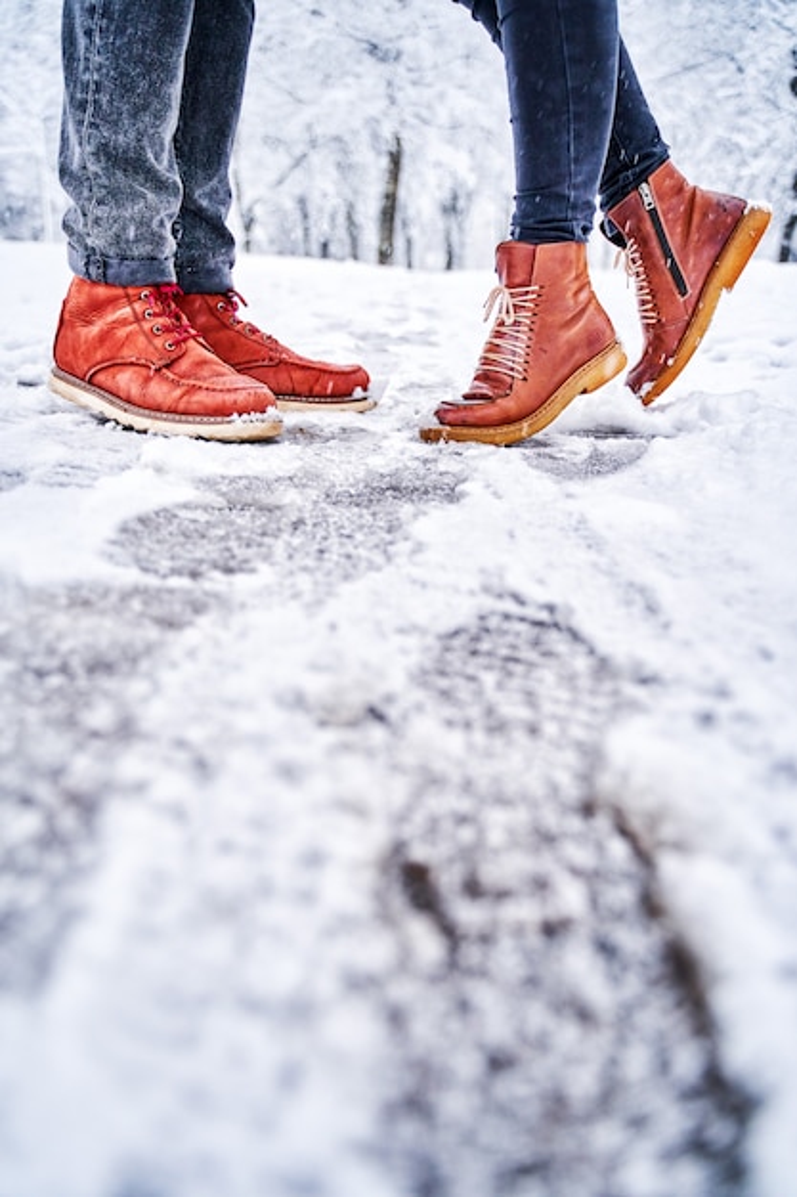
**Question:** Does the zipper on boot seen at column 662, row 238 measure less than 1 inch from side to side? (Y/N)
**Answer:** Y

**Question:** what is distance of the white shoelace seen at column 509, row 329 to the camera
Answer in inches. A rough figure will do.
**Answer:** ~37 inches

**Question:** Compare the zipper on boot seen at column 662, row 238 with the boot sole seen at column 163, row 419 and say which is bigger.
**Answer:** the boot sole

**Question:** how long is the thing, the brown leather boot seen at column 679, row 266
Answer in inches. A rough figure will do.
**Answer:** ~11 inches

